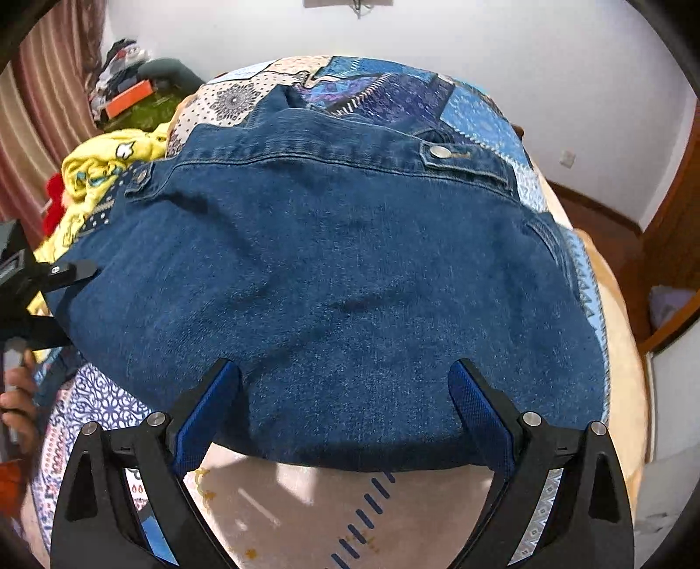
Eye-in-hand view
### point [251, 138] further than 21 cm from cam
nope

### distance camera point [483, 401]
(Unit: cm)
8 cm

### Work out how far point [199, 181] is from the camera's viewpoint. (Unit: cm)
15 cm

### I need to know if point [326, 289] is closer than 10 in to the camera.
yep

